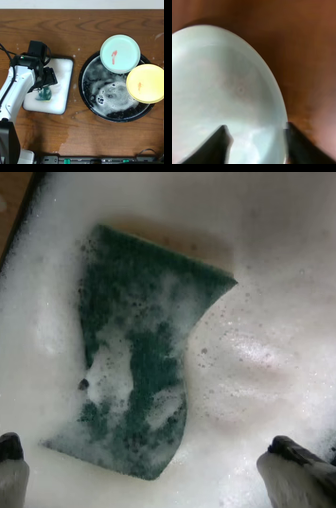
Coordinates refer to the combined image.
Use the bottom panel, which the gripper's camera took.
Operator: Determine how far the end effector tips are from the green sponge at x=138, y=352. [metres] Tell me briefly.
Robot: 0.065 m in a straight line.
